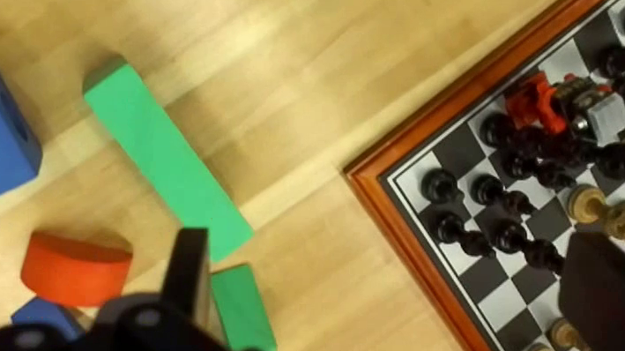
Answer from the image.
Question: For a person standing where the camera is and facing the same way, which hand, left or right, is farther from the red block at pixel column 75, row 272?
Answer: Right.

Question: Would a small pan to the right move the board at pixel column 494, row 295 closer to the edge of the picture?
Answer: No.

